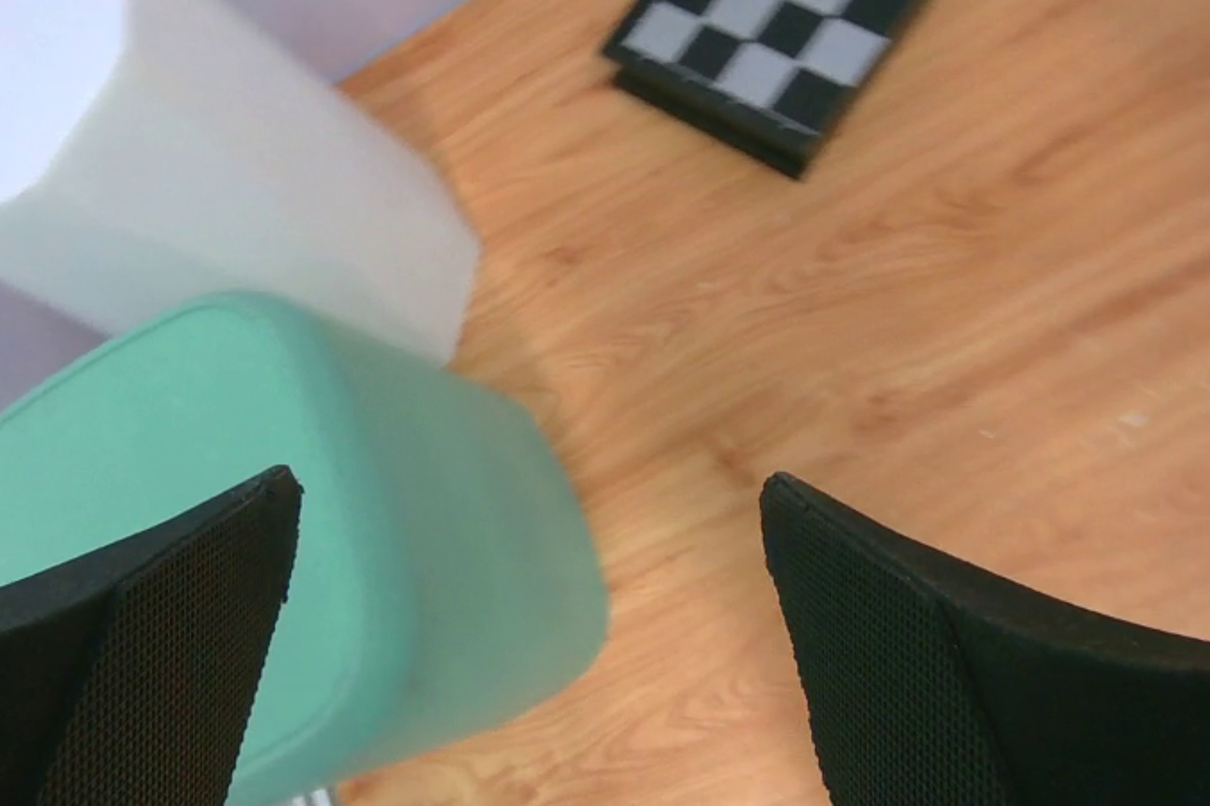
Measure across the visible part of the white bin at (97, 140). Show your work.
Physical size ≈ 16.4 cm
Edge pixels: (92, 326), (243, 20)
Size in the image = √((243 - 92)² + (326 - 20)²) = 341 px
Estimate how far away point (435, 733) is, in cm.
30.5
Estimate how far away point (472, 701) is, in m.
0.315
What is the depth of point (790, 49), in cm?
47.4
